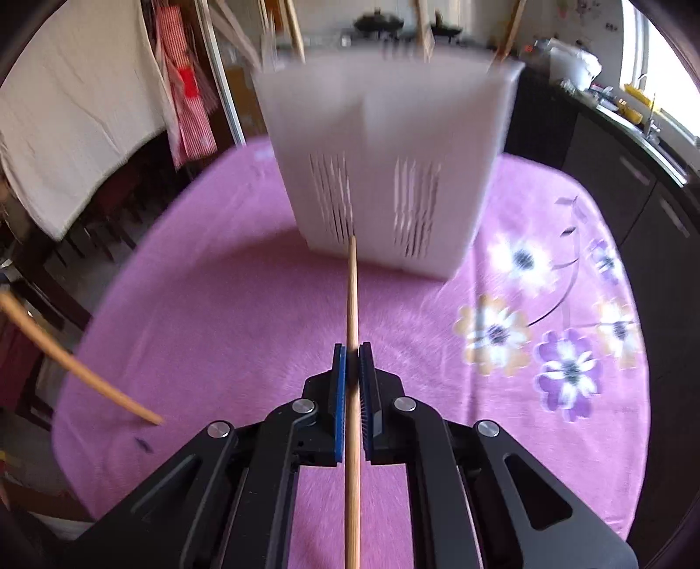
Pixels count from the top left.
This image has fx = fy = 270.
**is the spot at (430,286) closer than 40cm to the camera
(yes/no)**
yes

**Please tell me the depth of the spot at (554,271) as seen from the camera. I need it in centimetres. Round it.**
19cm

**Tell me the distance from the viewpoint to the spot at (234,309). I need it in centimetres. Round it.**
21cm

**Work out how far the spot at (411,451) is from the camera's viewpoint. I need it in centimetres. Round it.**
6cm

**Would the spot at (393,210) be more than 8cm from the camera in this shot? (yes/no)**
yes

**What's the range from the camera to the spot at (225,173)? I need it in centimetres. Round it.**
35cm

